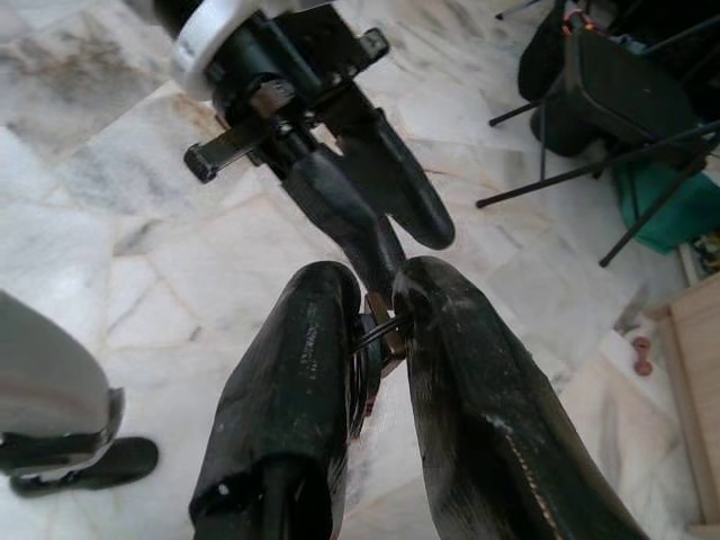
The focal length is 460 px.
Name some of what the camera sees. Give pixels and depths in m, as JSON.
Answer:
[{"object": "keys", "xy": [377, 326], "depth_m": 0.089}]

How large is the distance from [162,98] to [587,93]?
3.352ft

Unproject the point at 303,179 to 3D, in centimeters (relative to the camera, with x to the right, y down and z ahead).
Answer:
(-2.1, -3.2, 16.5)

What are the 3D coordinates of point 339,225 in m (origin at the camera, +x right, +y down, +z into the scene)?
(-0.008, -0.015, 0.164)

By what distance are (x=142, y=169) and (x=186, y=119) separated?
0.19 m

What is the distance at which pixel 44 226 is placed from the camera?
90.0 centimetres

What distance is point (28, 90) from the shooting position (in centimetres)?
102.0

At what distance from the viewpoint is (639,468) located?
1.03m

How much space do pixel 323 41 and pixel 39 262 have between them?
3.040 feet

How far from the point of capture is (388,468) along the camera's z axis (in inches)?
34.58

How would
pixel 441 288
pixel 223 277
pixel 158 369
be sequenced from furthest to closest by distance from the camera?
1. pixel 223 277
2. pixel 158 369
3. pixel 441 288

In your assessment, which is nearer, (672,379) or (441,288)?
(441,288)

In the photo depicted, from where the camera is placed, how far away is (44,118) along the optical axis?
39.42 inches

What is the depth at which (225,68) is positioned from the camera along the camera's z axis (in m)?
0.16

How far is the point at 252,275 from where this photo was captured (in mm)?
984

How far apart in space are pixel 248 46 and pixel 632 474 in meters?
1.21

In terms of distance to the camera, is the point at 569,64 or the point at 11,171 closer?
the point at 11,171

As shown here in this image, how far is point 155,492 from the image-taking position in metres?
0.73
